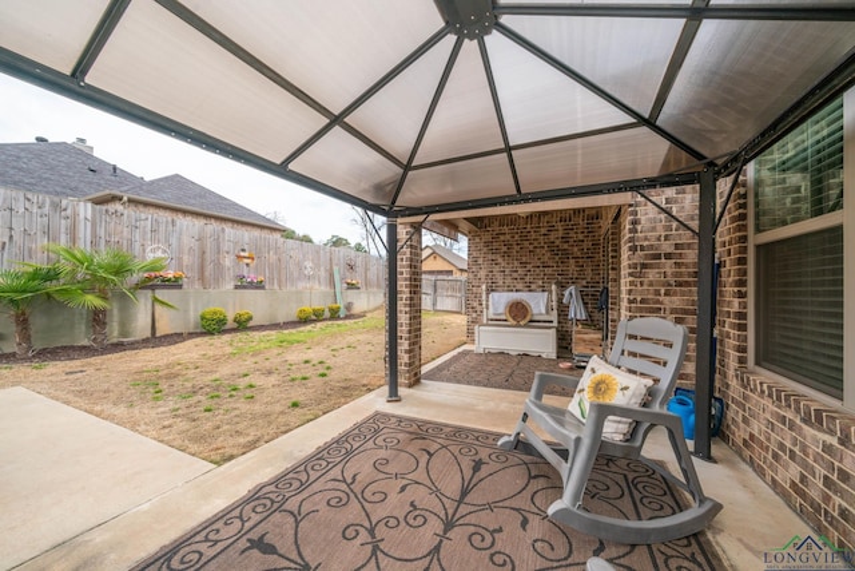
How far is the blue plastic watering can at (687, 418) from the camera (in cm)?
265.6
